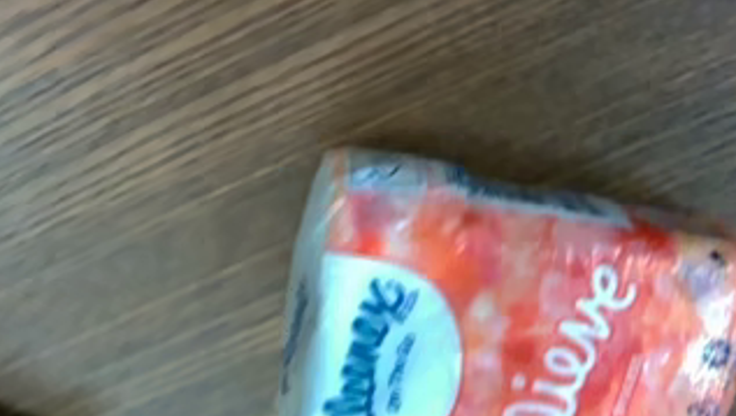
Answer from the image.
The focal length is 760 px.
- Can you tell if the surface at (272, 214) is more than 6 cm away from the camera?
- yes
- Compute the depth of the surface at (210, 201) in camera coordinates. A rough figure will do.
- 14 cm
- How far off is the surface at (5, 345) from whoever took this picture? A rough figure will do.
- 15 cm
- Estimate the camera's range to the surface at (569, 45). A rough figure will do.
- 14 cm
- Can you tell how far the surface at (734, 214) is from the camera? A rough figure will do.
- 15 cm
